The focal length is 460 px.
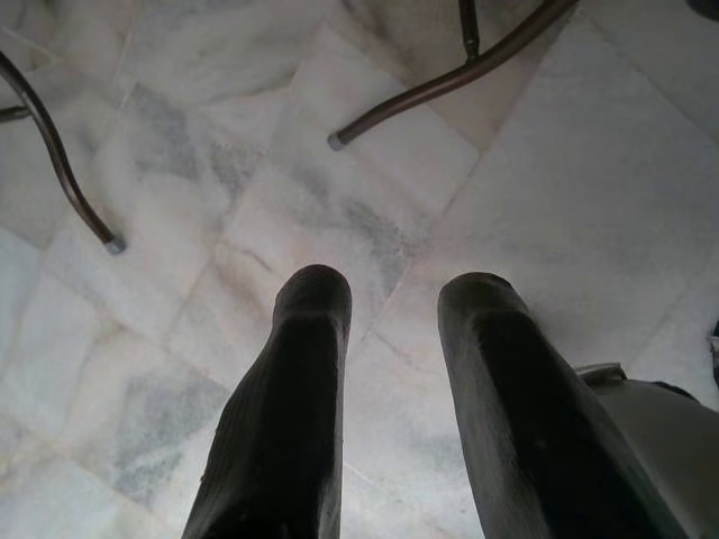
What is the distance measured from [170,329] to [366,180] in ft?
1.271

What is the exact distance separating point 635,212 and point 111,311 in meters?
0.797

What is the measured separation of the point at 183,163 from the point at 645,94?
0.682 m

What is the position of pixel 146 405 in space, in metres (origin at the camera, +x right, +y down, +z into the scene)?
(-0.346, 0.215, 0.733)

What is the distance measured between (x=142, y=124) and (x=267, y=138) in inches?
8.67

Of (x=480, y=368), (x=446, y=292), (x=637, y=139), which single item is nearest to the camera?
(x=480, y=368)

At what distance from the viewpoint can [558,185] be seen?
625mm

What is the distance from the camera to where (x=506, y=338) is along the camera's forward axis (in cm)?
7.3

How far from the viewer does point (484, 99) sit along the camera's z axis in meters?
0.648

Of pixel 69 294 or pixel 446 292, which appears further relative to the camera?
pixel 69 294

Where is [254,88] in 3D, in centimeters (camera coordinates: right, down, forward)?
(-16.8, -28.4, 70.8)

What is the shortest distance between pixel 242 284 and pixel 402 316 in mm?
250

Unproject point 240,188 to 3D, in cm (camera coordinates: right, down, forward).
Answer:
(-19.0, -13.0, 71.4)

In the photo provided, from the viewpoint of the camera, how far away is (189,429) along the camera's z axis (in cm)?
72.0

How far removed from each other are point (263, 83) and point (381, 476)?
614 millimetres

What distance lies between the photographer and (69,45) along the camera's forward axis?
2.585ft

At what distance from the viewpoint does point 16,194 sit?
0.806 meters

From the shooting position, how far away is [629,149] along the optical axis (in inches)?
24.10

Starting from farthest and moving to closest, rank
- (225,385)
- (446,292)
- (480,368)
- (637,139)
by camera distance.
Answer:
1. (225,385)
2. (637,139)
3. (446,292)
4. (480,368)

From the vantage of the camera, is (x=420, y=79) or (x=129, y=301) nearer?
(x=420, y=79)

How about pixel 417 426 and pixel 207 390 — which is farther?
pixel 207 390

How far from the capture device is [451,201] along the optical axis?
652 millimetres

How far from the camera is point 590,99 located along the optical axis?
2.048 ft
